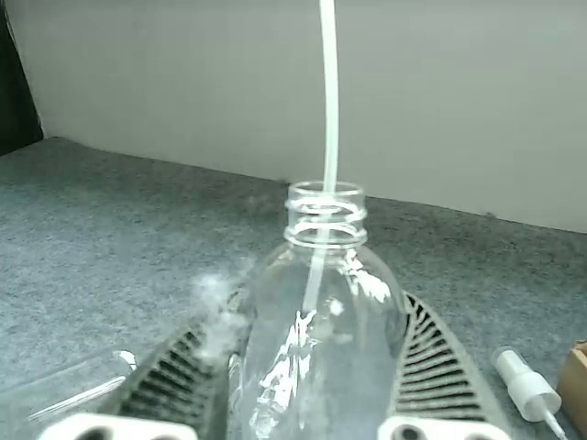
Tell me how far into the scene the spot at pixel (261,198) sits, measured from the camera. Spell it out.
Answer: fifty centimetres
Could you check which is nearer to the camera, the spot at pixel (538,343) or the spot at pixel (367,137)?
Answer: the spot at pixel (538,343)
Where along the depth axis is the spot at pixel (562,214), counting from the camera? Spell it out.
Answer: forty-two centimetres
The spot at pixel (169,35): less than 76 centimetres from camera?
Answer: yep
Distance of the spot at pixel (483,106) from the lens? Spell it out.
Answer: forty centimetres
depth from camera for the spot at pixel (404,393)
Spell it out.
Answer: nine centimetres
Determine the distance from the spot at pixel (367,137) to the spot at pixel (169,35). Spell it out.
Answer: twenty-eight centimetres
